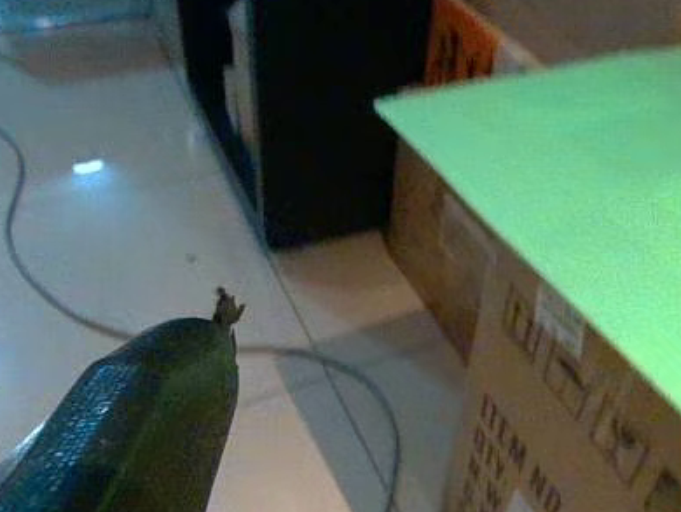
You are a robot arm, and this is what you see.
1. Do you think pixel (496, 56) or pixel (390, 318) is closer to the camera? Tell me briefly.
Pixel (496, 56), by the look of it.
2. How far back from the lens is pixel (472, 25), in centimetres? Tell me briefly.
Estimated at 83.6 centimetres.
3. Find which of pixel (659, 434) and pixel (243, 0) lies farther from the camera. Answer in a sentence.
The more distant is pixel (243, 0).
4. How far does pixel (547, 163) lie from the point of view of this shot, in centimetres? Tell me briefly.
About 42.6 centimetres from the camera.
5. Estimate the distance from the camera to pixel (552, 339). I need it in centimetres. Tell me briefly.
50.1 centimetres or so.
